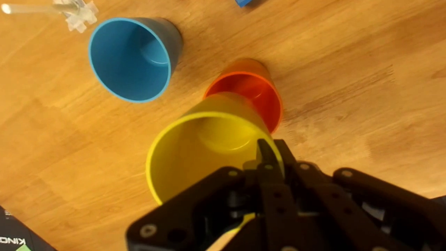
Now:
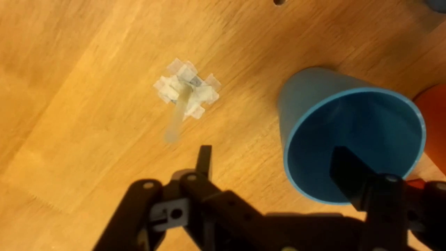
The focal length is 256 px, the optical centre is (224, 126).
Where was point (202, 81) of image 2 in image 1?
[85, 4]
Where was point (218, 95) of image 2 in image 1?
[96, 19]
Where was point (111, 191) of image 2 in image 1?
[13, 73]
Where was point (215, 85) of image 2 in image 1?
[94, 10]
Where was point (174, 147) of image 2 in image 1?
[62, 51]
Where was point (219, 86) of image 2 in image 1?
[97, 12]
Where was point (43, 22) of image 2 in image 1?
out of view
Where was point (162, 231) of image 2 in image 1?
on the gripper
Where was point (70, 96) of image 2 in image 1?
out of view
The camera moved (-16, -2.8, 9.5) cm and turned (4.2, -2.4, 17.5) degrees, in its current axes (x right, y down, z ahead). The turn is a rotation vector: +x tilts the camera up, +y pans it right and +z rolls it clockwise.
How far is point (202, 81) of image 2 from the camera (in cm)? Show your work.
Same point in image 1: (85, 4)
Lens distortion: small
With the camera's turn undone = (85, 4) rotated by (-4.2, 2.4, -17.5) degrees = (76, 71)
Disparity in x = 76 − 202 = -126 px
Pixels from centre = 76 − 224 = -148 px
Depth = (focal length × move right − pixels from centre × move ahead) ÷ disparity = (256 × (-16) − (-148) × 9.5) ÷ (-126) = (-4096 − (-1406)) ÷ (-126) = -2690 ÷ (-126) = 21.3 cm
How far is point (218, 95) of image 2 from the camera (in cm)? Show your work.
Same point in image 1: (96, 19)
Lens distortion: small
With the camera's turn undone = (96, 19) rotated by (-4.2, 2.4, -17.5) degrees = (89, 82)
Disparity in x = 89 − 218 = -129 px
Pixels from centre = 89 − 224 = -135 px
Depth = (focal length × move right − pixels from centre × move ahead) ÷ disparity = (256 × (-16) − (-135) × 9.5) ÷ (-129) = (-4096 − (-1282.5)) ÷ (-129) = -2813.5 ÷ (-129) = 21.8 cm
